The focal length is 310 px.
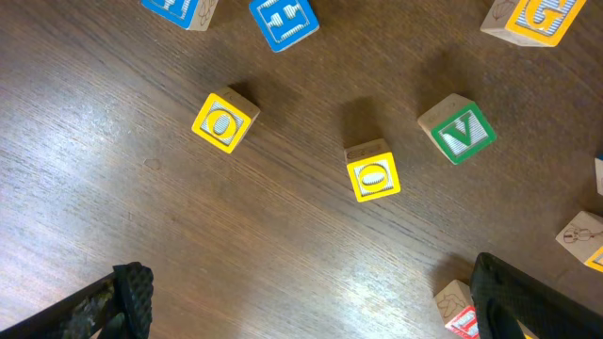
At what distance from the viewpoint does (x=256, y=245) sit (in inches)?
10.66

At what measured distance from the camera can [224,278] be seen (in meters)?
0.289

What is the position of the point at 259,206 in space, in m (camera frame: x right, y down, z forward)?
(-0.035, 0.031, 0.255)

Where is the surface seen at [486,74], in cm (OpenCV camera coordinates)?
(12.3, -6.3, 20.1)

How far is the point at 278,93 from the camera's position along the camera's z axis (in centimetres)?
21.7

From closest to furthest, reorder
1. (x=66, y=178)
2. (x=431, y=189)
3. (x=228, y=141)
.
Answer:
(x=228, y=141)
(x=431, y=189)
(x=66, y=178)

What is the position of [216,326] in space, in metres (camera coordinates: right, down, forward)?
(-0.089, 0.163, 0.317)

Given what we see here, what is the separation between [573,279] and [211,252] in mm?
315

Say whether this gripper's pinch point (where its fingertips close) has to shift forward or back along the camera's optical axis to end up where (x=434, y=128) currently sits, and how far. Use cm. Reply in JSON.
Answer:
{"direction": "forward", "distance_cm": 9.7}

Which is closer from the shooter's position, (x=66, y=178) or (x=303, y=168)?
(x=303, y=168)

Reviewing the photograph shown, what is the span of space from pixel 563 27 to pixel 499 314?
0.538ft

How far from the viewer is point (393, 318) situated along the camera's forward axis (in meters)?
0.292

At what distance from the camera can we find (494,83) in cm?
20.2

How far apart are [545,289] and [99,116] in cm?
27.7

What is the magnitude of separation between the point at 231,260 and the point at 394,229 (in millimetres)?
148

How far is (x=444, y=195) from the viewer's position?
0.237 metres

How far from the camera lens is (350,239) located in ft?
0.853

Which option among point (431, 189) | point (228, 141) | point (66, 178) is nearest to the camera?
point (228, 141)

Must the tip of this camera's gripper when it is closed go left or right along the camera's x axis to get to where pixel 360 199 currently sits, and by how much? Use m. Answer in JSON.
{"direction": "right", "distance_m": 0.041}

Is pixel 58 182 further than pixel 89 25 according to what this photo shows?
Yes

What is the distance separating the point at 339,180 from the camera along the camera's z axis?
23.9 cm

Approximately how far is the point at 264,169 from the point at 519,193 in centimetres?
19.7

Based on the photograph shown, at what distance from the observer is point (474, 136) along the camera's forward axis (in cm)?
18.8

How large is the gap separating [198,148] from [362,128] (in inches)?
4.96

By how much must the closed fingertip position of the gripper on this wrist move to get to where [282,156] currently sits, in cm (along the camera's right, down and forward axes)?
(-1.4, -4.4, 14.0)

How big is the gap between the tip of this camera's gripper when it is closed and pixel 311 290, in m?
0.207

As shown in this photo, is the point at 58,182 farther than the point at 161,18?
Yes
